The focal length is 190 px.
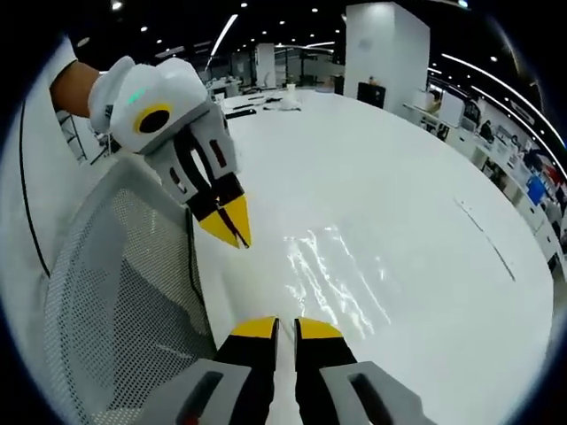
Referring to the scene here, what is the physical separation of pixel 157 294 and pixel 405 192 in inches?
18.57

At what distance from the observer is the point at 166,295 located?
18.5 centimetres

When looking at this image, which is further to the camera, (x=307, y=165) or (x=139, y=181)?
(x=307, y=165)

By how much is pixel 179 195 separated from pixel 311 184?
0.255m

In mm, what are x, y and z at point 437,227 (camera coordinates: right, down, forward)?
(295, 4, 273)

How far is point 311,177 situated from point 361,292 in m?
0.245

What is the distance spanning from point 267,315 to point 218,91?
497.9 cm

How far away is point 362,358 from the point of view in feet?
0.501

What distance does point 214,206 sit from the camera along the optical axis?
0.156 meters

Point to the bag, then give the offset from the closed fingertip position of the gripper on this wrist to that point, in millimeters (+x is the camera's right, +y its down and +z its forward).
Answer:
[331, 274], offset (48, 7, 98)

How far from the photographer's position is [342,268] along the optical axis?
0.231 metres

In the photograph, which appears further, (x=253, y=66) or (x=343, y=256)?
(x=253, y=66)

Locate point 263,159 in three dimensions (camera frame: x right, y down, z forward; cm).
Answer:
(-5.0, -15.7, 42.2)

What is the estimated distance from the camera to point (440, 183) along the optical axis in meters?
0.377

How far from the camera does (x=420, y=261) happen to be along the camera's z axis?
0.229 metres

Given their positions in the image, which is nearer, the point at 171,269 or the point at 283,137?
the point at 171,269

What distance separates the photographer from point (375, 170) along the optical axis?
15.52 inches

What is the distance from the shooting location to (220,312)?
19.4 cm
